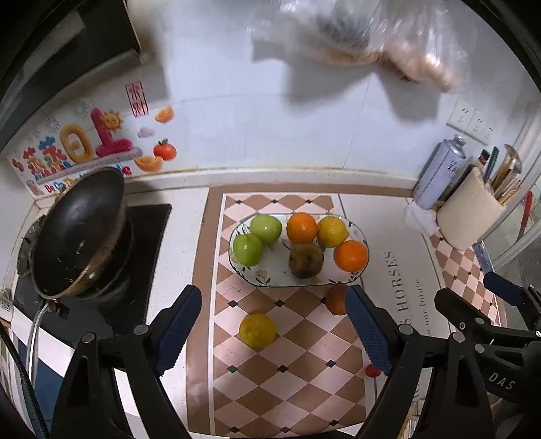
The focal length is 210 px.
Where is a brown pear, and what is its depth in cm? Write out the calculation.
Location: (306, 260)
Edges: (306, 242), (306, 278)
Apparent size = 278 - 242 = 36 px
Actual size ≈ 6.0 cm
Distance from the camera = focal length × actual size / apparent size = 210 × 6.0 / 36 = 35.0 cm
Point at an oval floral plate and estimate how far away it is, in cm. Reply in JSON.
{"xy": [270, 279], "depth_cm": 36.7}
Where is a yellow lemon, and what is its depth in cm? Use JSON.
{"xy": [257, 330], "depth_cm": 28.0}
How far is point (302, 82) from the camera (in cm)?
31.5
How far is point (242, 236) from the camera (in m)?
0.36
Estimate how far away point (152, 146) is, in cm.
40.6
